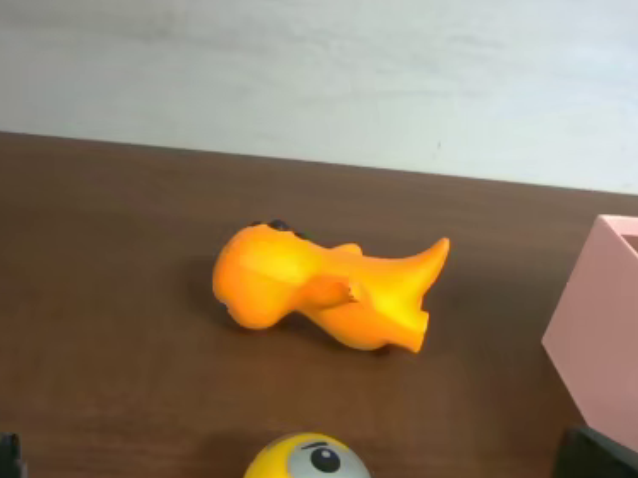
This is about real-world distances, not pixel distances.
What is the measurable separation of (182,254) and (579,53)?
437 millimetres

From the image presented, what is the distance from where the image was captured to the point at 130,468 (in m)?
0.27

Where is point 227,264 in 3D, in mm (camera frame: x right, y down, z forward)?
(-58, 16, 342)

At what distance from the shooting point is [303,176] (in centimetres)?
59.0

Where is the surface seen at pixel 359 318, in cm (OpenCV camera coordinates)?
(2.4, 4.8, 33.3)

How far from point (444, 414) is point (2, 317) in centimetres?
28.7

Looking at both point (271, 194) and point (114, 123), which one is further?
point (114, 123)

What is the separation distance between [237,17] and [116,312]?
0.33 m

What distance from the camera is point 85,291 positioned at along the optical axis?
0.38 metres

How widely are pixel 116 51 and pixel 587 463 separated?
58.6 centimetres

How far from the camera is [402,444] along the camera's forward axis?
30.1 centimetres

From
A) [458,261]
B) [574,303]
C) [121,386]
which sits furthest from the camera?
[458,261]

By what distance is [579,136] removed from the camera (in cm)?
61.1

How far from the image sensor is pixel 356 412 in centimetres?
31.8

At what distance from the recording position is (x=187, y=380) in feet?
1.06

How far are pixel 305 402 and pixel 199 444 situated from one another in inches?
2.61

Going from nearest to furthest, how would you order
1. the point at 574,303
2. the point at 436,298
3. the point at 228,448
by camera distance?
the point at 228,448
the point at 574,303
the point at 436,298

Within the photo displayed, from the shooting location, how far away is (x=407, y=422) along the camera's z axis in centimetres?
31.5

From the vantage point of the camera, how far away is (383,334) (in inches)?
13.23

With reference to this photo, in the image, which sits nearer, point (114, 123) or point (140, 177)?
point (140, 177)

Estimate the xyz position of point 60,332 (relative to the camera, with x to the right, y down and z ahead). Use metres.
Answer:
(-0.166, 0.060, 0.344)

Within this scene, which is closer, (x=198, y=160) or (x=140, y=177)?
(x=140, y=177)

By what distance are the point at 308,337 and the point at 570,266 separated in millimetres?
260
